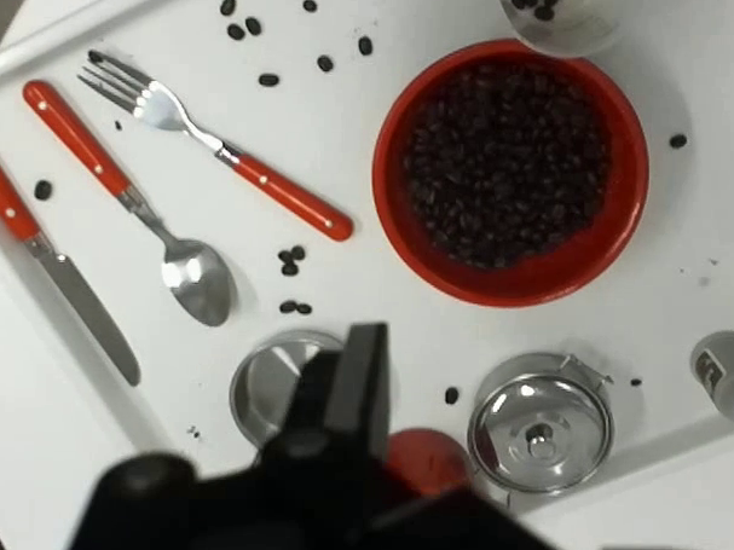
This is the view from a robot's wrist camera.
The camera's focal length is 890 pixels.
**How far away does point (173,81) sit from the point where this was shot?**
about 56.7 cm

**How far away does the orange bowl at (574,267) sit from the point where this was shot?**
about 53.3 cm

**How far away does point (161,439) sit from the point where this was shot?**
about 66.4 cm

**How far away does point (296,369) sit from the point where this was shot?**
about 63.7 cm

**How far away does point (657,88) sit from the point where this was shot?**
about 53.3 cm

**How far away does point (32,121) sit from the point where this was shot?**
about 57.9 cm

